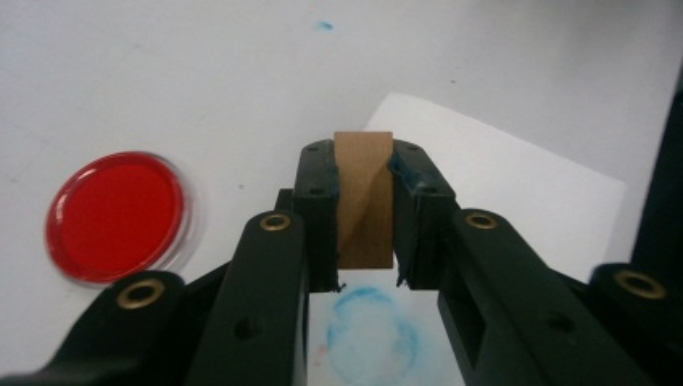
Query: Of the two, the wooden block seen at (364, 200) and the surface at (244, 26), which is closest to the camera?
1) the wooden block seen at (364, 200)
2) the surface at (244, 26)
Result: 1) the wooden block seen at (364, 200)
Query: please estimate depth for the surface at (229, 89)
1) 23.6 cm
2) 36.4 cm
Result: 1) 23.6 cm
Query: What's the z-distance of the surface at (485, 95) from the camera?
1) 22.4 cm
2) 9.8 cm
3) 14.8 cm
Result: 1) 22.4 cm
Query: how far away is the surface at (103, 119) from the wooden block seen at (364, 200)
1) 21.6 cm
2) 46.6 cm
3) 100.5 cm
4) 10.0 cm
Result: 1) 21.6 cm
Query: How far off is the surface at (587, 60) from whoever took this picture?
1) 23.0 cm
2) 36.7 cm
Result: 1) 23.0 cm
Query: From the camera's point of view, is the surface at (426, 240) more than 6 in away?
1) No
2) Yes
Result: 1) No
